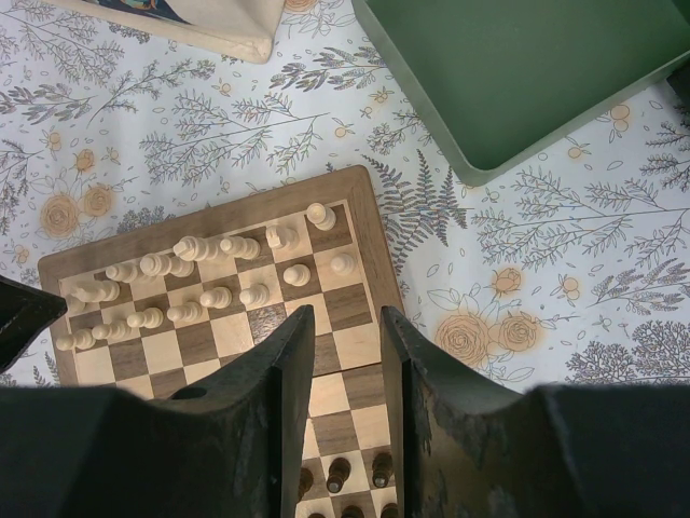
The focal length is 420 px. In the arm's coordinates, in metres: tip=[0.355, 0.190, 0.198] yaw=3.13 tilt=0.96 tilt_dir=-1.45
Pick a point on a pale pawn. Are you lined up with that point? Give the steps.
Pale pawn: at (319, 215)
Spot straight below the gripper: (394, 305)
Offset right in the image: about -0.043 m
Offset up in the image: about 0.062 m
Image right, in the arm's axes = (cos(yaw), sin(yaw)) = (cos(3.13), sin(3.13)) = (-1.000, 0.012)
Image up, in the arm's axes = (-sin(yaw), cos(yaw)) = (-0.012, -1.000)
Move = offset right * image right + offset up * image up = -0.043 * (-1.000, 0.012) + 0.062 * (-0.012, -1.000) = (0.042, -0.063) m
New position = tip + move = (0.355, 0.190) + (0.042, -0.063) = (0.397, 0.127) m
Distance to move = sqrt(0.042^2 + (-0.063)^2) = 0.076 m
Lined up (within 0.02 m)? 0.076 >= 0.02, so no
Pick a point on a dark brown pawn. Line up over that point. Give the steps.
Dark brown pawn: at (339, 472)
Spot straight below the gripper: (394, 305)
Offset right in the image: about -0.038 m
Offset up in the image: about -0.116 m
Image right, in the arm's axes = (cos(yaw), sin(yaw)) = (cos(3.13), sin(3.13)) = (-1.000, 0.012)
Image up, in the arm's axes = (-sin(yaw), cos(yaw)) = (-0.012, -1.000)
Move = offset right * image right + offset up * image up = -0.038 * (-1.000, 0.012) + (-0.116) * (-0.012, -1.000) = (0.039, 0.116) m
New position = tip + move = (0.355, 0.190) + (0.039, 0.116) = (0.394, 0.306) m
Distance to move = sqrt(0.039^2 + 0.116^2) = 0.122 m
Lined up already (within 0.02 m)? 0.122 >= 0.02, so no
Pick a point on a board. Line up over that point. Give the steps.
Board: at (152, 362)
Spot straight below the gripper: (394, 305)
Offset right in the image: about -0.189 m
Offset up in the image: about -0.043 m
Image right, in the arm's axes = (cos(yaw), sin(yaw)) = (cos(3.13), sin(3.13)) = (-1.000, 0.012)
Image up, in the arm's axes = (-sin(yaw), cos(yaw)) = (-0.012, -1.000)
Move = offset right * image right + offset up * image up = -0.189 * (-1.000, 0.012) + (-0.043) * (-0.012, -1.000) = (0.190, 0.041) m
New position = tip + move = (0.355, 0.190) + (0.190, 0.041) = (0.545, 0.231) m
Distance to move = sqrt(0.190^2 + 0.041^2) = 0.194 m
Lined up already (within 0.02 m)? 0.194 >= 0.02, so no
